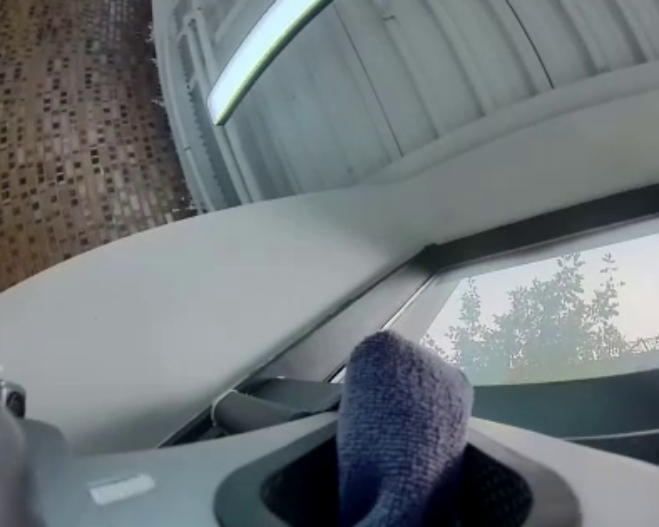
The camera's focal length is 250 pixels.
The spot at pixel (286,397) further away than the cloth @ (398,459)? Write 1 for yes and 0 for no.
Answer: 1
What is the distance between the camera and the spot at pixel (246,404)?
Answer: I'd say 25.2 centimetres.
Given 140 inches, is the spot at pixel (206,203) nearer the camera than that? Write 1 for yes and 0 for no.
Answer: 1
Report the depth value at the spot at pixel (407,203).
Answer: Its depth is about 94.4 centimetres.
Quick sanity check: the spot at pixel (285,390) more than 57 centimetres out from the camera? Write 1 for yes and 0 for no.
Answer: 0
